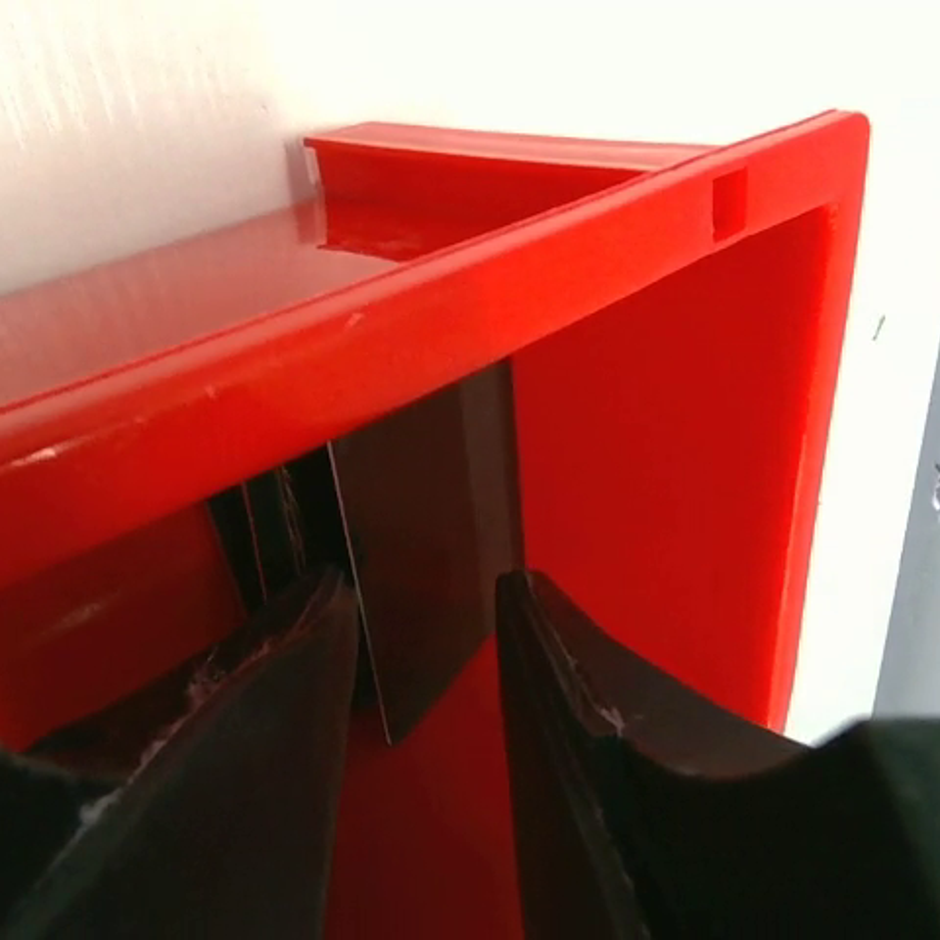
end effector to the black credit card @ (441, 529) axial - 1.1 cm
